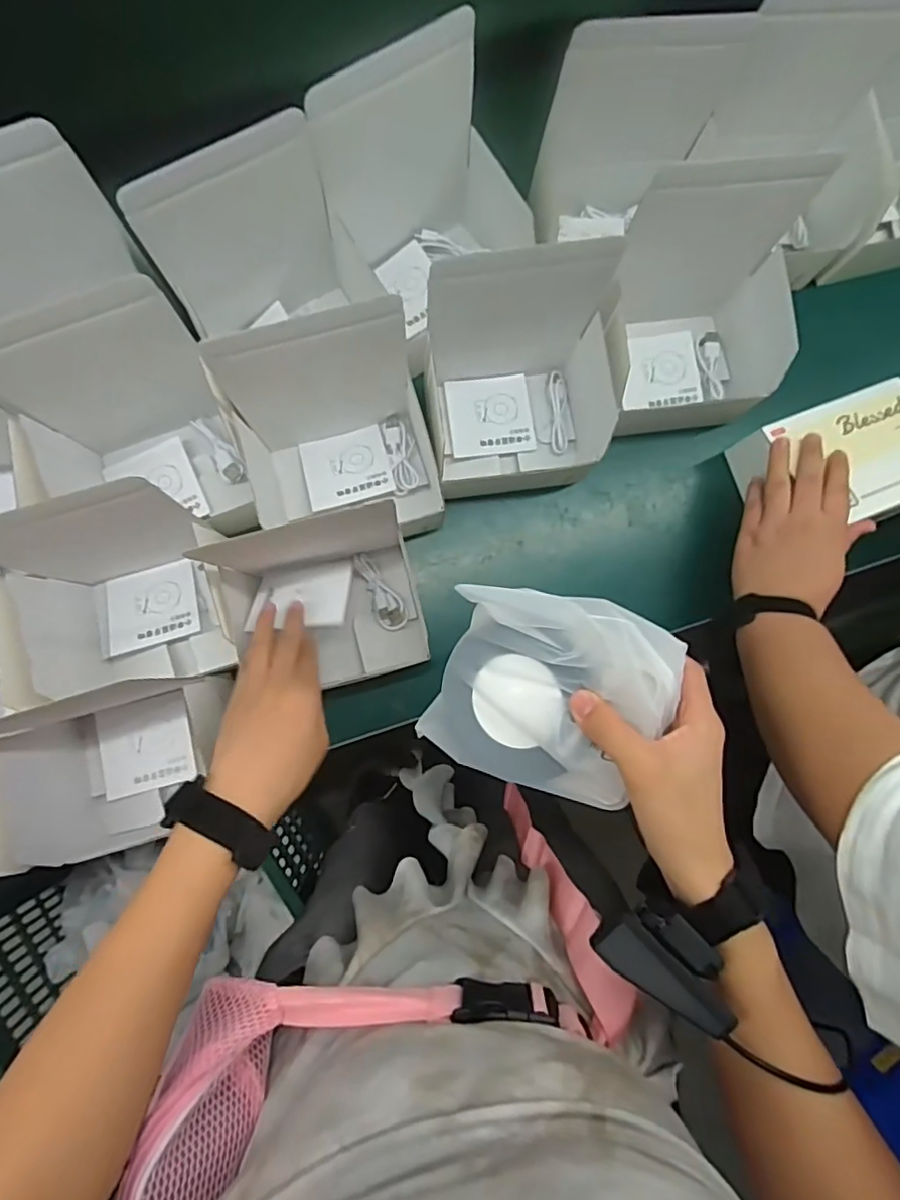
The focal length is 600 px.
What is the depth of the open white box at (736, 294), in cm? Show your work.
Edges: (738, 160), (677, 430)
Physical span ≈ 24.5 cm
Span in the image = sqrt((738 - 677)^2 + (430 - 160)^2) = 277 px
Depth = focal length * physical span / span in the image = 600 * 24.5 / 277 = 53.1 cm
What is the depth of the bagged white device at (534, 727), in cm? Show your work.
Edges: (448, 660), (672, 724)
Physical span ≈ 14.5 cm
Span in the image = sqrt((672 - 448)^2 + (724 - 660)^2) = 233 px
Depth = focal length * physical span / span in the image = 600 * 14.5 / 233 = 37.3 cm
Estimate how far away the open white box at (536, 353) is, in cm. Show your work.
Edges: (529, 246), (529, 491)
Physical span ≈ 21.5 cm
Span in the image = 491 - 246 = 245 px
Depth = focal length * physical span / span in the image = 600 * 21.5 / 245 = 52.7 cm
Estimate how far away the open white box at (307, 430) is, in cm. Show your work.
Edges: (353, 303), (411, 536)
Physical span ≈ 20.1 cm
Span in the image = sqrt((411 - 353)^2 + (536 - 303)^2) = 240 px
Depth = focal length * physical span / span in the image = 600 * 20.1 / 240 = 50.2 cm
